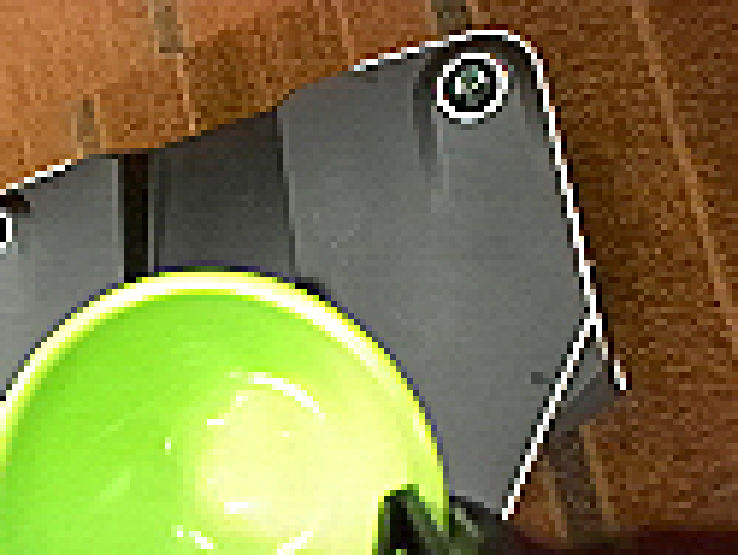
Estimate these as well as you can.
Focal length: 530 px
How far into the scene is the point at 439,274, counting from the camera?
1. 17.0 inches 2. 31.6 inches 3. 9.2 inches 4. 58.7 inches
1. 17.0 inches
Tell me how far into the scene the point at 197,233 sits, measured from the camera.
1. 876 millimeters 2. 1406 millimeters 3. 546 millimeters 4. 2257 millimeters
3. 546 millimeters
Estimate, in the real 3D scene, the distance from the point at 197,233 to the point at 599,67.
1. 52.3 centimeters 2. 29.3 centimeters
1. 52.3 centimeters
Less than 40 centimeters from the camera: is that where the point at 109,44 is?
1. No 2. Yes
1. No
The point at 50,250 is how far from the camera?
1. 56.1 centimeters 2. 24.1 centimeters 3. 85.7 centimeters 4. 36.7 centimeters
1. 56.1 centimeters
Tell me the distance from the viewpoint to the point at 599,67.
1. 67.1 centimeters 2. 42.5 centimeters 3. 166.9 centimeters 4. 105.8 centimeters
1. 67.1 centimeters
